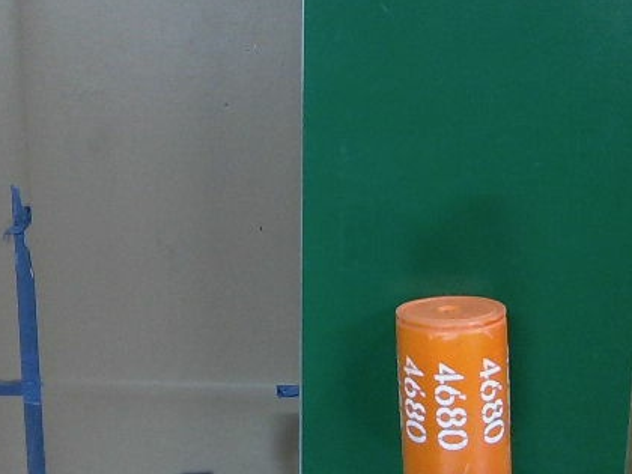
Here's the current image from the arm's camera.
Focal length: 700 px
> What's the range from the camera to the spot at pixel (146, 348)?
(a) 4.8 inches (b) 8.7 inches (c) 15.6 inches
(c) 15.6 inches
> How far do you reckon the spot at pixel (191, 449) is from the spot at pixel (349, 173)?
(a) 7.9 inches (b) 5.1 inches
(a) 7.9 inches
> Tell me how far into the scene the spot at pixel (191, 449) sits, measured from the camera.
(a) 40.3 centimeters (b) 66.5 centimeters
(a) 40.3 centimeters
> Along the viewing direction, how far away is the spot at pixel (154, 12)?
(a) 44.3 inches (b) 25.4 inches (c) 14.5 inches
(c) 14.5 inches
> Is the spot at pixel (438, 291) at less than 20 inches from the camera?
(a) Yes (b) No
(a) Yes
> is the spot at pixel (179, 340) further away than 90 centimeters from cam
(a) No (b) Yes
(a) No
